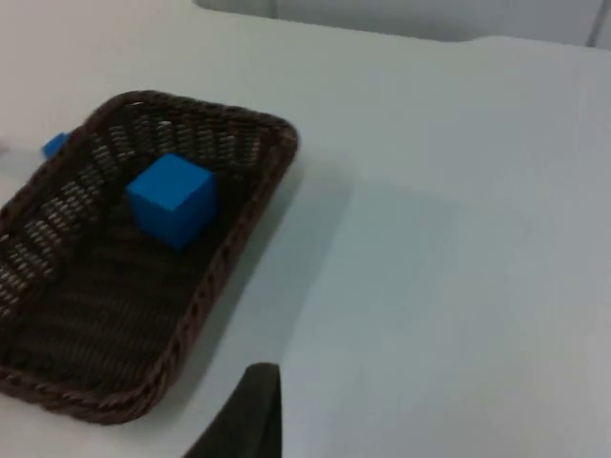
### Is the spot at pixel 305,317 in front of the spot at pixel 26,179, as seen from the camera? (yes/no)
yes

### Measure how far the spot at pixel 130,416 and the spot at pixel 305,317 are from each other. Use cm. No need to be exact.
16 centimetres

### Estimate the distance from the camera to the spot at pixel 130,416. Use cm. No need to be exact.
35 centimetres

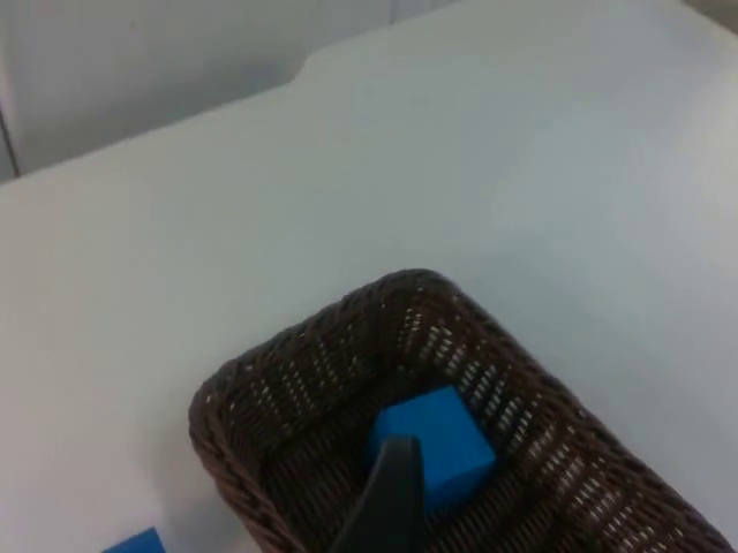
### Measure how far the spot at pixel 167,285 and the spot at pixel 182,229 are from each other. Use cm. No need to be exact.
5 centimetres

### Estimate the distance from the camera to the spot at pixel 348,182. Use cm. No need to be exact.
60 centimetres

